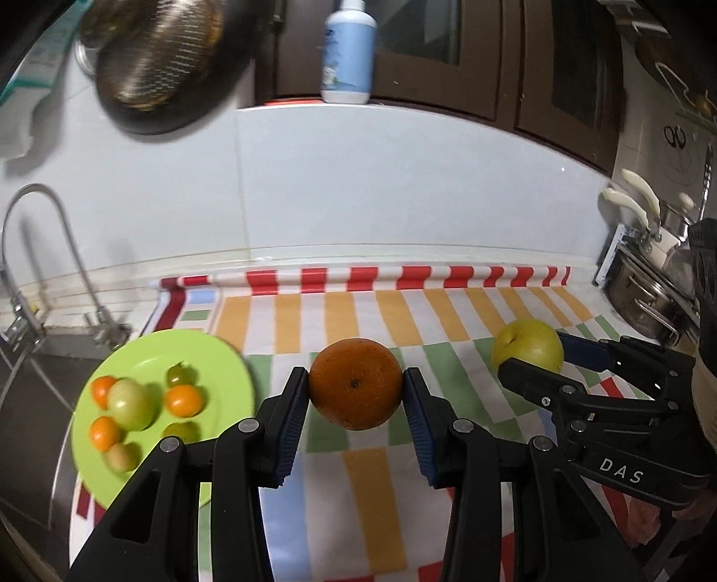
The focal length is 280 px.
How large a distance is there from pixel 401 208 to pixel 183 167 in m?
0.287

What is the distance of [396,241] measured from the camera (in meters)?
0.372

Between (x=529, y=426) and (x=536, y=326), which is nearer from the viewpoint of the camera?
(x=536, y=326)

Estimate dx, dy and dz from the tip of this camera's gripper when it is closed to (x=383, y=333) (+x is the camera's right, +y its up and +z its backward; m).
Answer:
(0.034, 0.001, -0.189)

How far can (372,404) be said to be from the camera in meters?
0.102

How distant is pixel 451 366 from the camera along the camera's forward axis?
11.14 inches

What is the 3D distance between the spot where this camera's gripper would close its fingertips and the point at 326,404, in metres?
0.029

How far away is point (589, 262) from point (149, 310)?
84.7cm

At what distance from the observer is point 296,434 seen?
0.290ft

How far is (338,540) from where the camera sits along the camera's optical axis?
14.3cm

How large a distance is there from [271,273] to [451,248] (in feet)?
0.858

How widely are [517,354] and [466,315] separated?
22.3 centimetres

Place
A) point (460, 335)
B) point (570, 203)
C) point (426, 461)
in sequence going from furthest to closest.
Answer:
1. point (570, 203)
2. point (460, 335)
3. point (426, 461)

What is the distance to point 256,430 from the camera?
0.239 ft

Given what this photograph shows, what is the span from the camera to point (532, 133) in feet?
1.101

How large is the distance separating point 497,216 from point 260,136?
0.346m

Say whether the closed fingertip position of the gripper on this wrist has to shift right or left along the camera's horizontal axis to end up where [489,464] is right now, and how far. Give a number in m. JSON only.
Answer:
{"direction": "right", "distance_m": 0.036}

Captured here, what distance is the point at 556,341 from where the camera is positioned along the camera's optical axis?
135 millimetres

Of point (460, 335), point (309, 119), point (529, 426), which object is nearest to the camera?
point (529, 426)

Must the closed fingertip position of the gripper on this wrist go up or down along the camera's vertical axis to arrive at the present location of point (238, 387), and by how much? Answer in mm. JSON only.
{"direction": "down", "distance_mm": 40}

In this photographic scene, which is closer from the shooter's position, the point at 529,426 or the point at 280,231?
the point at 529,426

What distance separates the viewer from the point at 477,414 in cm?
23.4

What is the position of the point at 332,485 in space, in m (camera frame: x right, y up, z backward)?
(-0.018, -0.141, -0.180)

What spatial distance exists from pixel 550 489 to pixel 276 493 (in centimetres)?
19.3

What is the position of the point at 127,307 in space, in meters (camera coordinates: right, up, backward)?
(-0.361, -0.004, -0.327)

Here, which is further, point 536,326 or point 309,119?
point 309,119

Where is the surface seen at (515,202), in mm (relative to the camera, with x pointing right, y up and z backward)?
(247, 157, -351)
